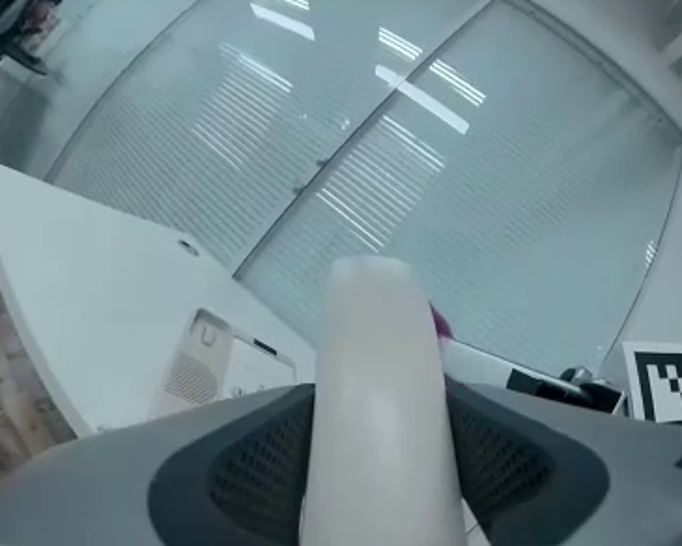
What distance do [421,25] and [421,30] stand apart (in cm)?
3.5

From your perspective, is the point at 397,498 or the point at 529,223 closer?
the point at 397,498

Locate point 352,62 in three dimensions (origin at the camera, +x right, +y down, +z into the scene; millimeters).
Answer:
(21, -726, 829)

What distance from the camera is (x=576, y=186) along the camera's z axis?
72.7cm

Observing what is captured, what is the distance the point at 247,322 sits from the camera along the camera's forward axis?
0.628m

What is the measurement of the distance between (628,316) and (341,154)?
3.640 feet

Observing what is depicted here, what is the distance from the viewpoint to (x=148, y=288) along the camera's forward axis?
430mm

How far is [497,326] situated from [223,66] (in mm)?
1313

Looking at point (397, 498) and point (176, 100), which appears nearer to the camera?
point (397, 498)

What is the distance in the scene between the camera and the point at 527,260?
739mm

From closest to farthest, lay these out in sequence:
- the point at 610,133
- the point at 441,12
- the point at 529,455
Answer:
the point at 529,455
the point at 610,133
the point at 441,12

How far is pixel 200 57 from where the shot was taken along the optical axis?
0.906m

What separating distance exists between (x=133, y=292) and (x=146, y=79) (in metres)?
1.118

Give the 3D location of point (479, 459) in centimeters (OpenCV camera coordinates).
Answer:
(3.9, 5.6, 7.0)

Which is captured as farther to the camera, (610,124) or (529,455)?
(610,124)

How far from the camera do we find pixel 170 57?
0.927 meters

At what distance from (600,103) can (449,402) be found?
136.7cm

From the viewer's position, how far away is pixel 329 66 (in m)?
0.837

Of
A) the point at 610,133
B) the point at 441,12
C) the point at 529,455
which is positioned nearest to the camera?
the point at 529,455

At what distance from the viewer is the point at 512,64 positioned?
0.776 metres

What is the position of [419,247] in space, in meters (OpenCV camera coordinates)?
(0.223, -0.071, 0.781)

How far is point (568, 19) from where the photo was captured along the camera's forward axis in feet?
2.356

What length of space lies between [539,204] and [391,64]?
69.1cm
